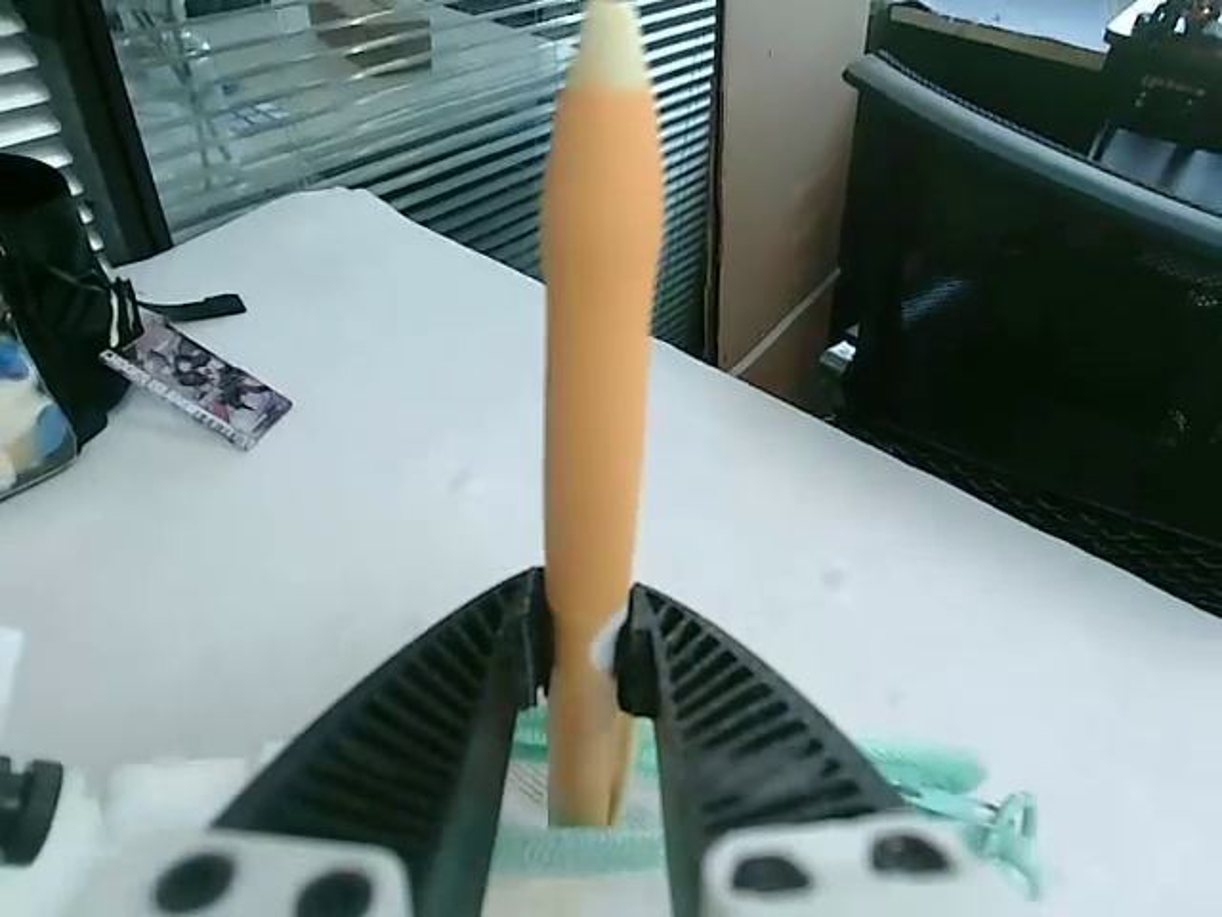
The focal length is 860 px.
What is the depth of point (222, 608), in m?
0.459
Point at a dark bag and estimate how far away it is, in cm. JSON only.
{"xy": [50, 289], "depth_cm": 48.7}
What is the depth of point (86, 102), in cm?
62.7
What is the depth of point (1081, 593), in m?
0.510
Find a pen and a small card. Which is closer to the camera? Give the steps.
Pen: at (600, 383), depth ≈ 11.6 cm
Small card: at (199, 371), depth ≈ 54.7 cm
Comparison: 11.6 < 54.7
Answer: pen
